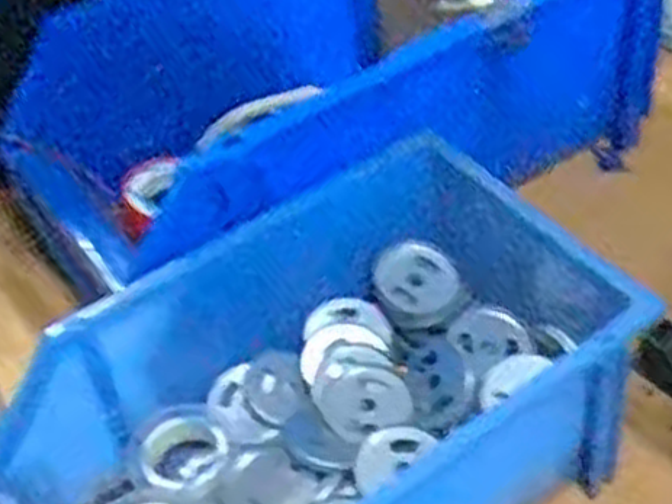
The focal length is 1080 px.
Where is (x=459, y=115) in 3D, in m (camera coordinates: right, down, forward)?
(0.077, -0.085, 0.668)

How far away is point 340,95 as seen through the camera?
0.611 m

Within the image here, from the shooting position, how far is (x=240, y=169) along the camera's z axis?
595 mm

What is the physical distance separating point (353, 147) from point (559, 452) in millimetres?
207

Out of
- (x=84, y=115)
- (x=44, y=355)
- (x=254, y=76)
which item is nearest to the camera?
(x=44, y=355)

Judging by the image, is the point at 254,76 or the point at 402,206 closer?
the point at 402,206

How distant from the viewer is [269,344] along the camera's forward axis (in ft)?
2.148

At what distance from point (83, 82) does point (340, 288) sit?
8.95 inches

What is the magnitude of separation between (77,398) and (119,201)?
24.1 cm

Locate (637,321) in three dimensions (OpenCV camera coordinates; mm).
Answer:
(153, 35, 543)

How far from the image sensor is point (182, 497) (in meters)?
0.607

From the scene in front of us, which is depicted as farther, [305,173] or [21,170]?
[21,170]

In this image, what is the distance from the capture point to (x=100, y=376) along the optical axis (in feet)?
1.962

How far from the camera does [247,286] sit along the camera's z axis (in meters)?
0.626

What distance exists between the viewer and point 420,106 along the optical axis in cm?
64.7

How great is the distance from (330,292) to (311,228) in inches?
1.90

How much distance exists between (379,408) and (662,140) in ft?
1.101

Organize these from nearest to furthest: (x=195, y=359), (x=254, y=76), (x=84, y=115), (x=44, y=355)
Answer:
(x=44, y=355)
(x=195, y=359)
(x=84, y=115)
(x=254, y=76)

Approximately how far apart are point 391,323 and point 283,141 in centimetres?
14.2

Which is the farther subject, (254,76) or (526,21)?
(254,76)

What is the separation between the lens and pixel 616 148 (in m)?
0.800

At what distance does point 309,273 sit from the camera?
649mm

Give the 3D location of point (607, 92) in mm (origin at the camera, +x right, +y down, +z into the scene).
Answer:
(191, -112, 750)
